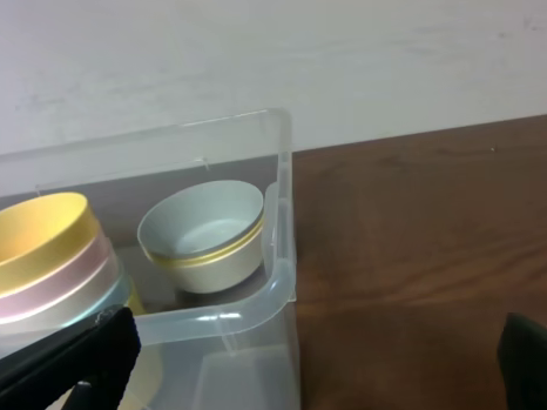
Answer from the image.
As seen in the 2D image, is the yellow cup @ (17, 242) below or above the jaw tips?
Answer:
above
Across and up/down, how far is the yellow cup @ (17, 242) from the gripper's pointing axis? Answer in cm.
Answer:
18 to the left; 5 down
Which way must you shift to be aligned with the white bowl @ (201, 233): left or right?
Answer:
left
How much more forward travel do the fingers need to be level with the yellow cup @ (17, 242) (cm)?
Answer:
13
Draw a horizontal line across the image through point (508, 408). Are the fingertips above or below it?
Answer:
above
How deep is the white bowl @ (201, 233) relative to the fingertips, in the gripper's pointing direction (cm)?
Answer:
28
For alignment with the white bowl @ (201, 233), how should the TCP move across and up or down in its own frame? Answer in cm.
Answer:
12 to the left; 13 down
